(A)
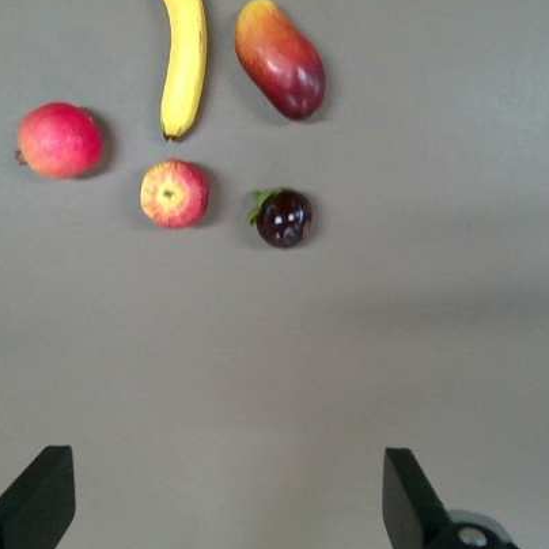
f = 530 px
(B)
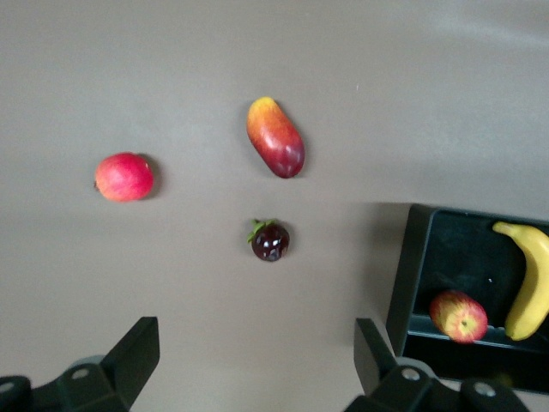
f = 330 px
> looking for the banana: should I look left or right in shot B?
right
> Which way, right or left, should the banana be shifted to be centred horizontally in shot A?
right
